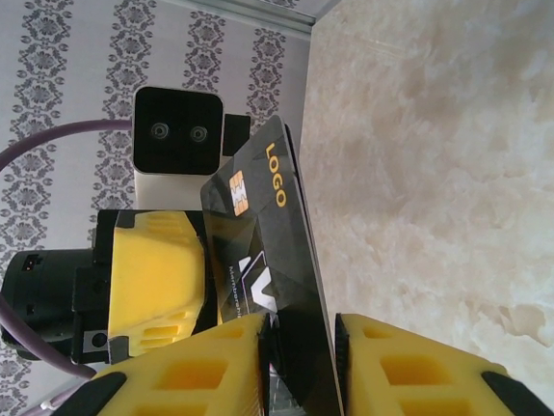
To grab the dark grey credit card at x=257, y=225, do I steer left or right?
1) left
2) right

1) left

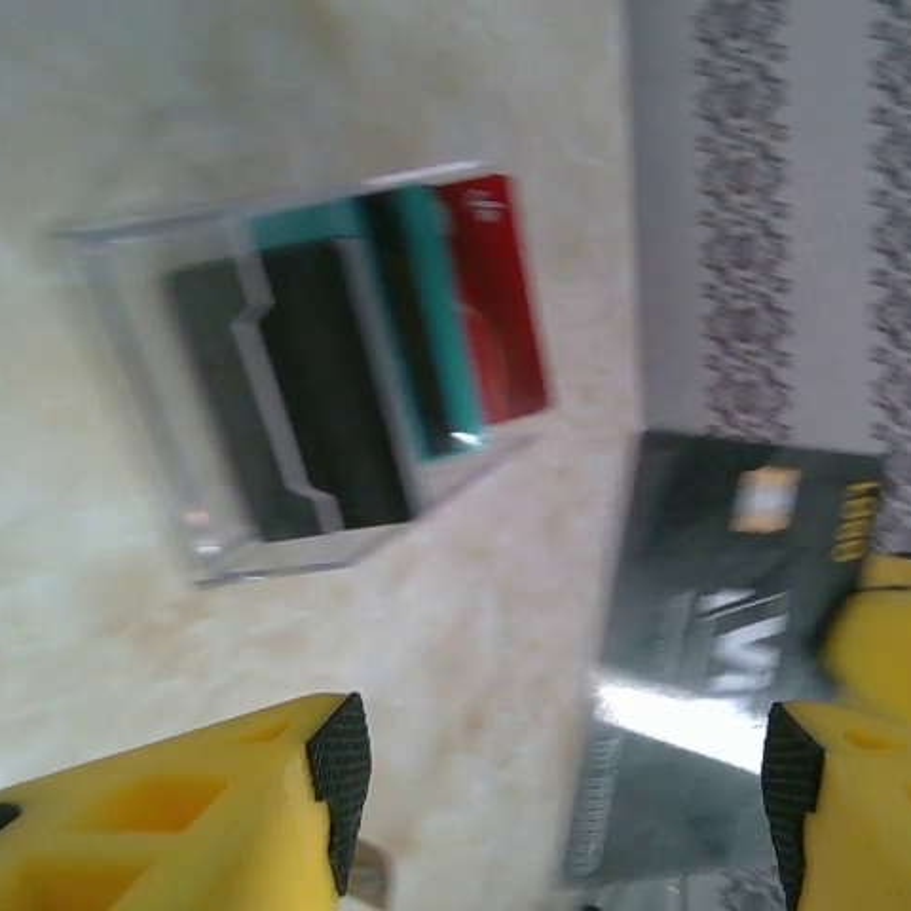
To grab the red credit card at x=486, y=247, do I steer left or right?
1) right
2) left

2) left

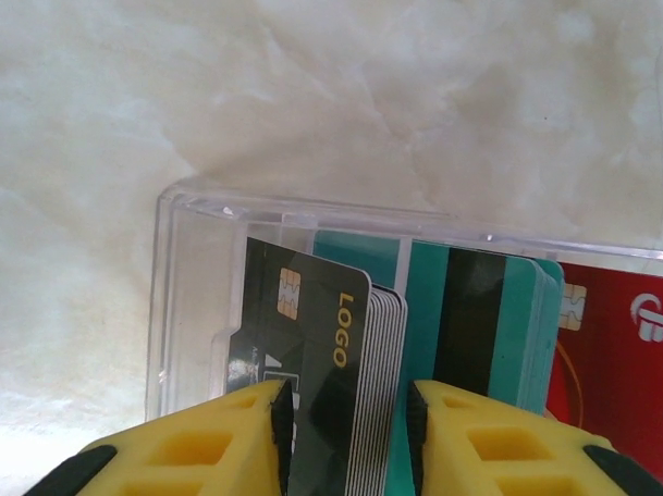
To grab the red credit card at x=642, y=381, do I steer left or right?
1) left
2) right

2) right

